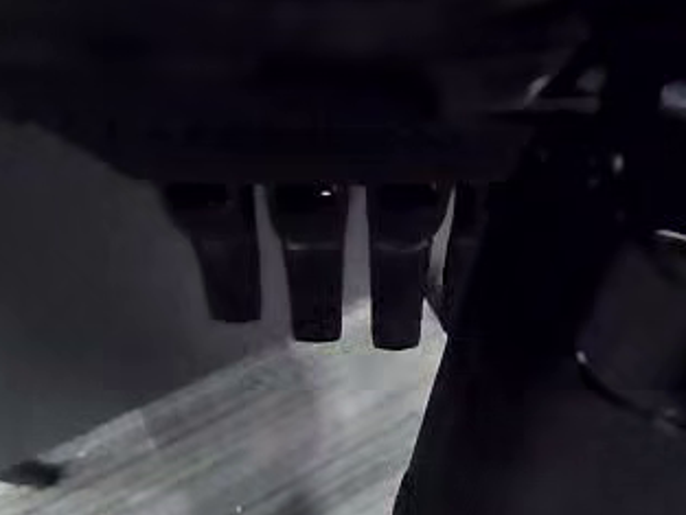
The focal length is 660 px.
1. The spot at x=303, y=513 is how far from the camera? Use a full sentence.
The camera sees the spot at x=303, y=513 at a depth of 0.637 m.
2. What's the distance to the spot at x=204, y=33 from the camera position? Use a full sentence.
From the viewpoint of this photo, the spot at x=204, y=33 is 0.058 m away.
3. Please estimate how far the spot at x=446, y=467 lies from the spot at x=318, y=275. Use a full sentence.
A string stretched from the spot at x=446, y=467 to the spot at x=318, y=275 would measure 0.069 m.
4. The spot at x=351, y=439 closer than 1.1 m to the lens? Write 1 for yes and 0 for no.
1
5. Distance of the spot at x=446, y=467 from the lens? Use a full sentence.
The camera is separated from the spot at x=446, y=467 by 0.066 m.
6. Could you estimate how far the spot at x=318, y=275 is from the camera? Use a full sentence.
In this image, the depth of the spot at x=318, y=275 is roughly 0.131 m.
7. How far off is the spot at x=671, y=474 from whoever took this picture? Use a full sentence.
The depth of the spot at x=671, y=474 is 0.052 m.
